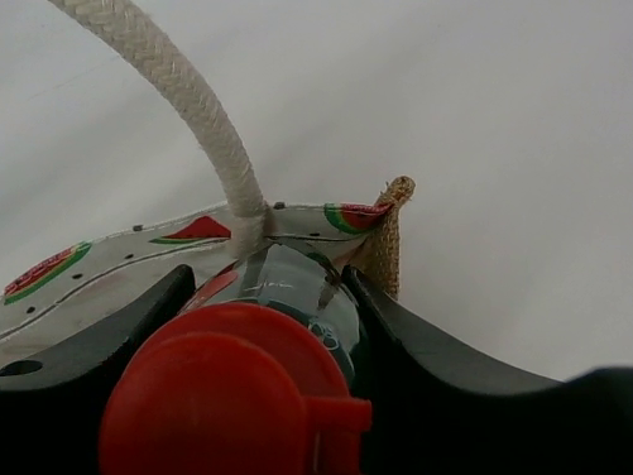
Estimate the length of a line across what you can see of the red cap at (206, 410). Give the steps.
Actual size ≈ 3.6 cm
Endpoints: (106, 410), (370, 410)
Size in the image = 370 - 106 = 264 px
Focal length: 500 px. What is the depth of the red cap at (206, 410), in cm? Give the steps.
Distance = focal length * actual size / size in the image = 500 * 3.6 / 264 = 6.8 cm
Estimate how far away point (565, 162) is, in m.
0.32
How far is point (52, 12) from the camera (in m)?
0.38
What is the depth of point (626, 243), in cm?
29.9
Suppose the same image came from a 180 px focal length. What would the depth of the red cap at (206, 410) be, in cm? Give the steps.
Distance = focal length * actual size / size in the image = 180 * 3.6 / 264 = 2.5 cm
